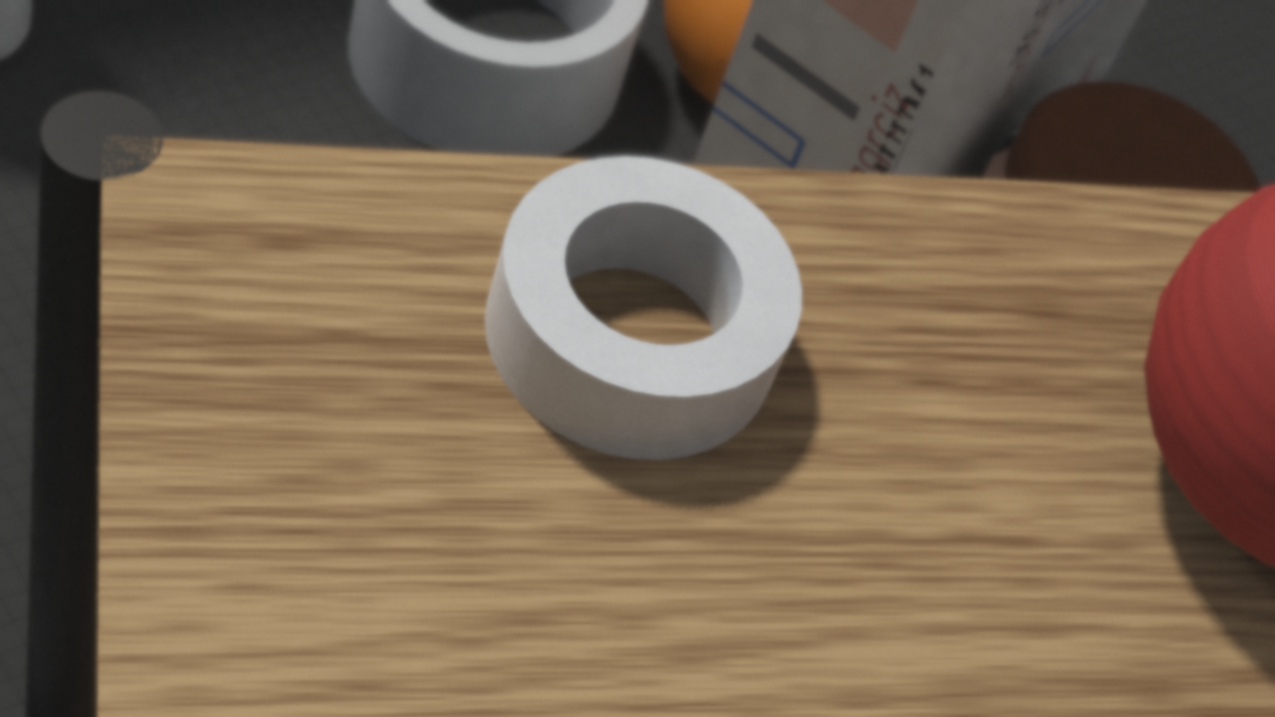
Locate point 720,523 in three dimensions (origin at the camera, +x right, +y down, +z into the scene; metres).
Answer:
(0.014, 0.028, 0.392)

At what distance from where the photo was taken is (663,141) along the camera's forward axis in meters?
0.800

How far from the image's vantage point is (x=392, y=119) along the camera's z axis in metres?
0.775

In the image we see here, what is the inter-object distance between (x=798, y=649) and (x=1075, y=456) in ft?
0.239

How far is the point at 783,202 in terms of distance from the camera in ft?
1.448

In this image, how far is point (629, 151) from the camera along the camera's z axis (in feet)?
2.604

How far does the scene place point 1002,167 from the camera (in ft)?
2.138

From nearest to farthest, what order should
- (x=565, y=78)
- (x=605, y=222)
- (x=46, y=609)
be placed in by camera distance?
(x=605, y=222) → (x=46, y=609) → (x=565, y=78)

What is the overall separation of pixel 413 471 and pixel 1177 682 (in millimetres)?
136

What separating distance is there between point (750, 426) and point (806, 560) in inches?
1.11

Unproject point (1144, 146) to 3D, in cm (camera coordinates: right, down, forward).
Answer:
(14.3, -6.0, 64.5)

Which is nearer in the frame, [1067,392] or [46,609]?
[1067,392]

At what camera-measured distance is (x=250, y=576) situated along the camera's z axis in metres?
0.366

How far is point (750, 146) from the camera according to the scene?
2.037 feet

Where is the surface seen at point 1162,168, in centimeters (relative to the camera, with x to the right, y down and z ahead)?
(14.8, -5.3, 64.2)

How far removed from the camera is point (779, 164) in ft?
2.027

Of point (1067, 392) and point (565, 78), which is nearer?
point (1067, 392)

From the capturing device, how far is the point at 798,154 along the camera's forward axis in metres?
0.611

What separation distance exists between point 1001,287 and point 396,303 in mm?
119

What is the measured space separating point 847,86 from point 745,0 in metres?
0.182

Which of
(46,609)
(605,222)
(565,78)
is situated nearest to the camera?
(605,222)

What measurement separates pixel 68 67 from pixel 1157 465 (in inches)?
18.01

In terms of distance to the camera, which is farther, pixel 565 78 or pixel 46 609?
pixel 565 78
